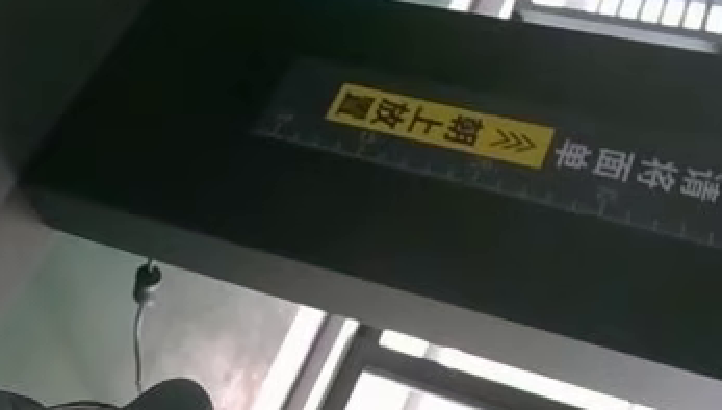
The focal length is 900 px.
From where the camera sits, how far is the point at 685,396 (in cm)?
28.8

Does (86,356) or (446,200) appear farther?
(86,356)

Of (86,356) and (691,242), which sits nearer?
(691,242)

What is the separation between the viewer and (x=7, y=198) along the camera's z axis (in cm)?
34.4

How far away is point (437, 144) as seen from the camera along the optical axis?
335 millimetres

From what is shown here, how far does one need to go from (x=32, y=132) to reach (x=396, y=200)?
0.147m

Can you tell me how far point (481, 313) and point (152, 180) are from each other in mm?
136

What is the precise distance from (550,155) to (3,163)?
0.205 m

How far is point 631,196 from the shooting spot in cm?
31.2

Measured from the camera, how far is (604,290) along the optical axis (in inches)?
11.57

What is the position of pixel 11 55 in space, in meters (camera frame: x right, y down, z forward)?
(-0.130, -0.055, 0.326)

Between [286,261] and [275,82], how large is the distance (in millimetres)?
84

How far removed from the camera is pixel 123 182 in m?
0.343

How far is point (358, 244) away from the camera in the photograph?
1.038ft

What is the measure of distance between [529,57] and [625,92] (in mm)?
39

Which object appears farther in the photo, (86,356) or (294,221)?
(86,356)

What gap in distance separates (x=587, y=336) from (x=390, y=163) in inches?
3.76

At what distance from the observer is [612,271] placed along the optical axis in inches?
11.70

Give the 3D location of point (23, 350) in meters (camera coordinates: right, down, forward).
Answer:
(-0.152, 0.066, 0.393)

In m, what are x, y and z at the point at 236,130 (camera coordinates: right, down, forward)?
(-0.050, -0.029, 0.352)

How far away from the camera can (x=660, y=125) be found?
327mm
